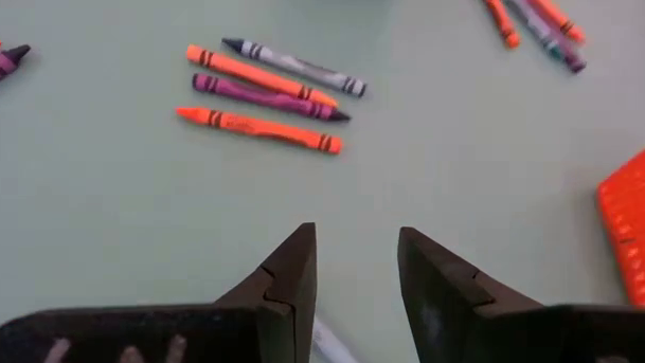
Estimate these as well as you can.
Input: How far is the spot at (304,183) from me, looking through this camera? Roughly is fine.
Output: Around 18 centimetres.
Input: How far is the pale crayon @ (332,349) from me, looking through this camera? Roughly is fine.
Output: Around 15 centimetres.
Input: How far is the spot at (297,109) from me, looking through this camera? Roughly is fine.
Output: Around 20 centimetres.
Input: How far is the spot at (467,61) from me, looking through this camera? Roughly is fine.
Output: Around 25 centimetres.
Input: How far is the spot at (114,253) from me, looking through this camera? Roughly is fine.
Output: Around 15 centimetres.
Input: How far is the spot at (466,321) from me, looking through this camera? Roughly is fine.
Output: Around 6 centimetres.
